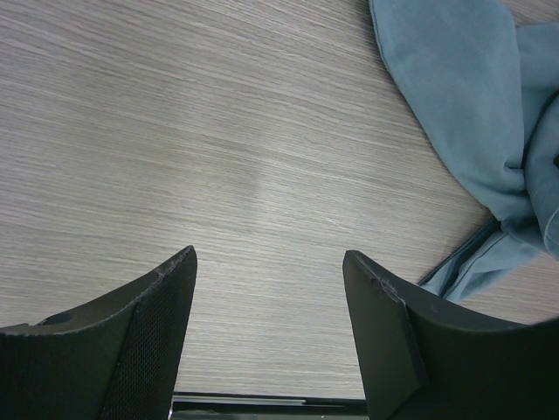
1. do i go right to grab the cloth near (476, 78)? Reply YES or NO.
YES
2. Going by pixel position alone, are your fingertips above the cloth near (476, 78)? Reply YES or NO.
NO
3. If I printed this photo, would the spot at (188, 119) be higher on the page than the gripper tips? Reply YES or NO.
YES
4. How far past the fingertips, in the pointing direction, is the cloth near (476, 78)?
Approx. 7.0 inches
